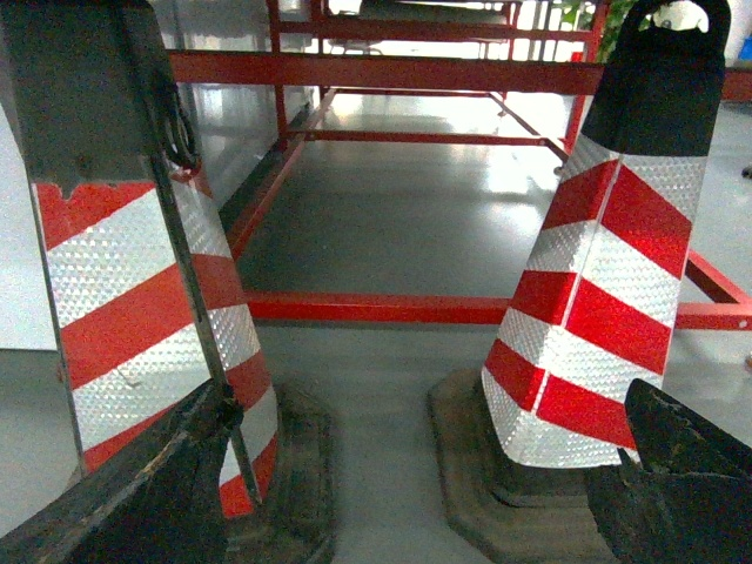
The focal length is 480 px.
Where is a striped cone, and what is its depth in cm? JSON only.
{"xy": [585, 328], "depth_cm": 55.9}
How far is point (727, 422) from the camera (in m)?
0.869
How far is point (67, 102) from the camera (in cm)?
36.5
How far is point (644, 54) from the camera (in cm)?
46.3
